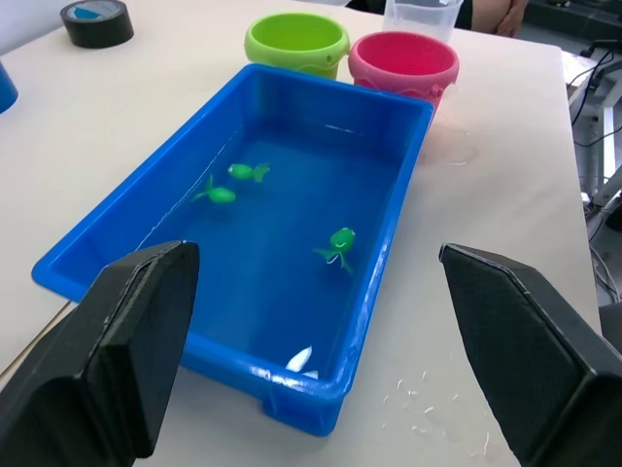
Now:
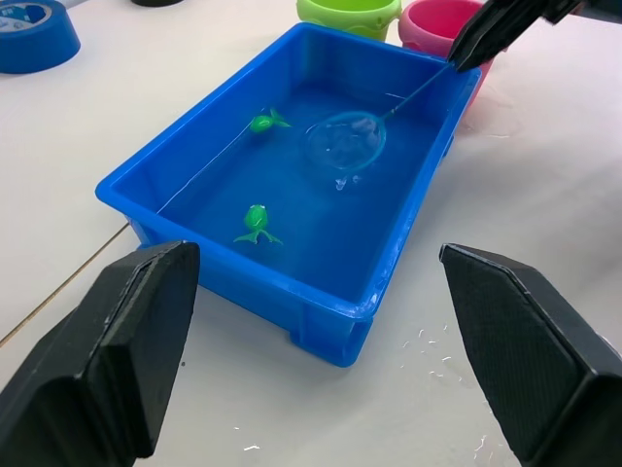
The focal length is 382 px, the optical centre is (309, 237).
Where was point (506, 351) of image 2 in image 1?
on the gripper
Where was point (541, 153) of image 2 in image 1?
[498, 177]
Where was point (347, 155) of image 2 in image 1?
[307, 197]
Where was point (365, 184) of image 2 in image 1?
[329, 227]
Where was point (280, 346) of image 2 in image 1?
[252, 418]
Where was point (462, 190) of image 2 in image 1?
[426, 223]
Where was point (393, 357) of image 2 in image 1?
[373, 416]
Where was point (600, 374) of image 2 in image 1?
on the gripper
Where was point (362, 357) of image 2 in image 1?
[341, 420]
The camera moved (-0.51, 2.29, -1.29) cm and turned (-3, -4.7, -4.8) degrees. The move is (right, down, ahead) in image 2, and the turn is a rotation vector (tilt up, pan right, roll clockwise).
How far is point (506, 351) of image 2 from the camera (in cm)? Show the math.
In image 1: it moves with the camera, so can't triangulate
Depth ≈ 6.9 cm
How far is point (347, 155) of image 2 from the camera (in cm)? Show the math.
In image 1: (307, 197)
Lens distortion: small
Corrected for the turn = (307, 197) rotated by (3, 4.7, 4.8) degrees = (343, 178)
Disparity in y = 178 - 155 = 23 px
Pixels from centre = 178 - 237 = -59 px
Depth = (focal length × move down - pixels from centre × move ahead) / disparity = (382 × 2.29 - (-59) × (-1.29)) / 23 = (874.78 - 76.11) / 23 = 798.67 / 23 = 34.7 cm
